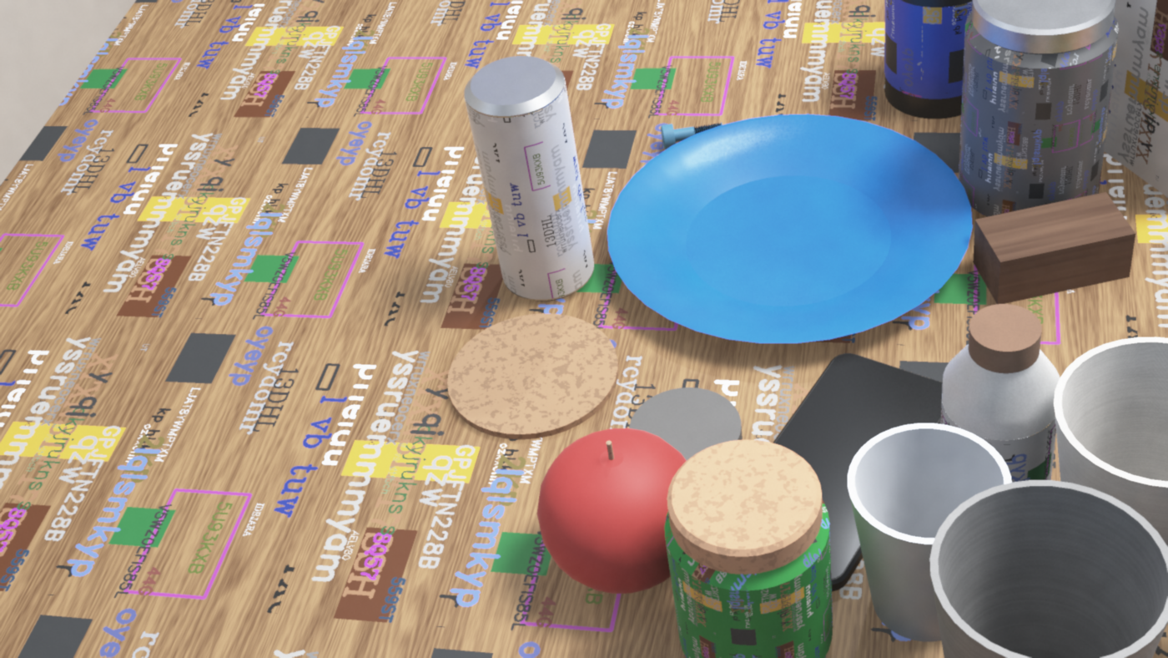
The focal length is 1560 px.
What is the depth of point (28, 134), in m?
1.070
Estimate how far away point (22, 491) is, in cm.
82.4
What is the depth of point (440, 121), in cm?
103.0
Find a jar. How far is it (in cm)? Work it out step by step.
Position in the image: (749, 554)
Opposite edges: (667, 552), (829, 547)
Apparent size = √((829 - 667)² + (552 - 547)²) = 162 px
Physical size ≈ 6.5 cm
Distance from the camera = focal length × physical size / apparent size = 1560 × 6.5 / 162 = 62.6 cm
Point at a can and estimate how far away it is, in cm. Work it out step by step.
Position in the image: (531, 176)
Opposite edges: (509, 57), (549, 300)
Apparent size = √((549 - 509)² + (300 - 57)²) = 246 px
Physical size ≈ 13.9 cm
Distance from the camera = focal length × physical size / apparent size = 1560 × 13.9 / 246 = 88.1 cm
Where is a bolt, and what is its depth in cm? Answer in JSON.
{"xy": [681, 134], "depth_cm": 96.8}
